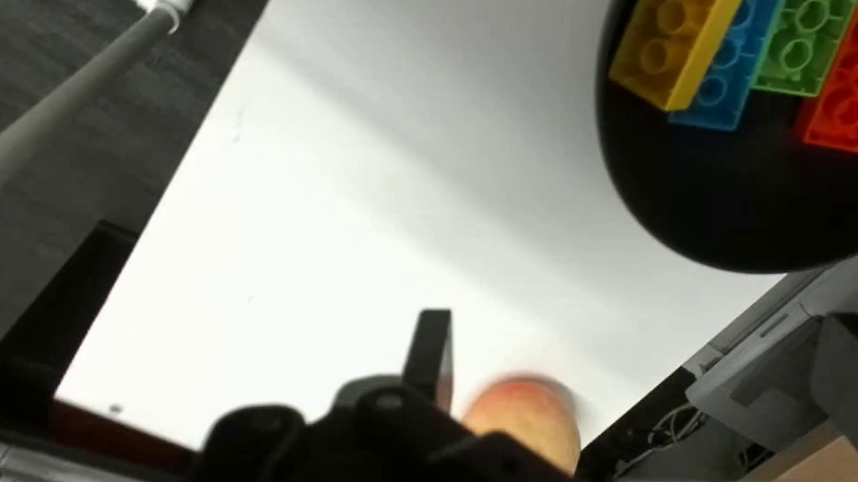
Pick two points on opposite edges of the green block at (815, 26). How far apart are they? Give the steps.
True size ≈ 2.8 cm
Opposite edges: (777, 13), (844, 36)
Size in pixels = √((844 - 777)² + (36 - 13)²) = 71 px
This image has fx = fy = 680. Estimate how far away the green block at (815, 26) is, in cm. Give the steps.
Distance from the camera = focal length × true size / size in pixels = 680 × 2.8 / 71 = 26.8 cm
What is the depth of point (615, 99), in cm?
27.1
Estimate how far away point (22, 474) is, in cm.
88.1
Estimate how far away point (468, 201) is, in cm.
34.2
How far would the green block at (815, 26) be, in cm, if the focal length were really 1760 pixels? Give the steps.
Distance from the camera = focal length × true size / size in pixels = 1760 × 2.8 / 71 = 69.4 cm
